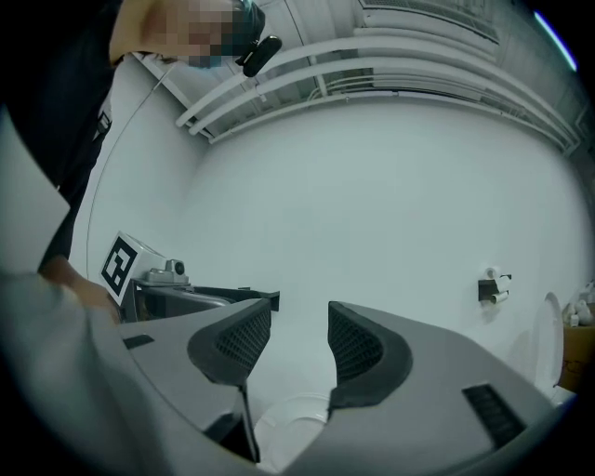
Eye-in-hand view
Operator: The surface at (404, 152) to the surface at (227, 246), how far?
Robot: A straight line from the surface at (404, 152) to the surface at (227, 246) would be 1272 mm long.
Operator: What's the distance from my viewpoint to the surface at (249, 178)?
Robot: The distance from the camera to the surface at (249, 178) comes out to 980 mm.
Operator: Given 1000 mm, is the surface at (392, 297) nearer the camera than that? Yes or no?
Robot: Yes.
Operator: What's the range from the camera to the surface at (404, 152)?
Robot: The camera depth at the surface at (404, 152) is 670 mm.
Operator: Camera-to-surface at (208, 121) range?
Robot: In camera coordinates, the surface at (208, 121) has a depth of 1069 mm.
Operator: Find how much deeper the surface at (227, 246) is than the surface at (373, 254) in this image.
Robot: Taking the surface at (373, 254) as the reference, the surface at (227, 246) is farther away by 269 mm.
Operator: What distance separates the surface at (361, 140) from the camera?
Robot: The surface at (361, 140) has a depth from the camera of 787 mm.
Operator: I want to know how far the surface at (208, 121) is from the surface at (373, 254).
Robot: The 3D distance between the surface at (208, 121) and the surface at (373, 254) comes to 1847 mm.
